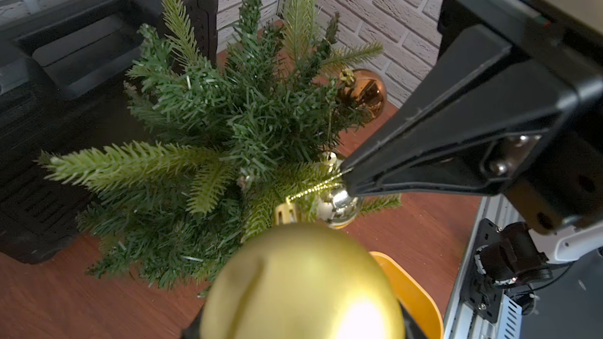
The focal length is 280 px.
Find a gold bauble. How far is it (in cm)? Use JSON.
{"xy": [303, 324], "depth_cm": 6.5}
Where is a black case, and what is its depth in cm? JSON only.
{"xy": [51, 62], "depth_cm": 28.4}
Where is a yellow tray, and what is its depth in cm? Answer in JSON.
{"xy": [416, 301], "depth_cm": 46.5}
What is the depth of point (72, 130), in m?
0.295
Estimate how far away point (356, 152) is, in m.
0.126
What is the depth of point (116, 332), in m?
0.372
